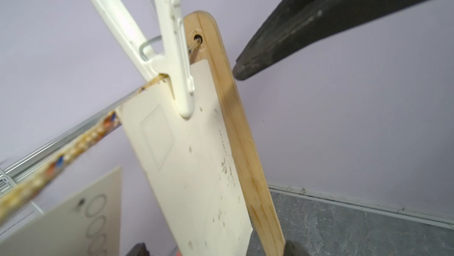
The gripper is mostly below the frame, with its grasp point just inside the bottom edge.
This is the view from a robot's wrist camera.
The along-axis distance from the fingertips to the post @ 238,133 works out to 7.6 centimetres.
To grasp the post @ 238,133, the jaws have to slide right.
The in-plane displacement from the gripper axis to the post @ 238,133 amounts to 1.9 centimetres right and 2.1 centimetres up.
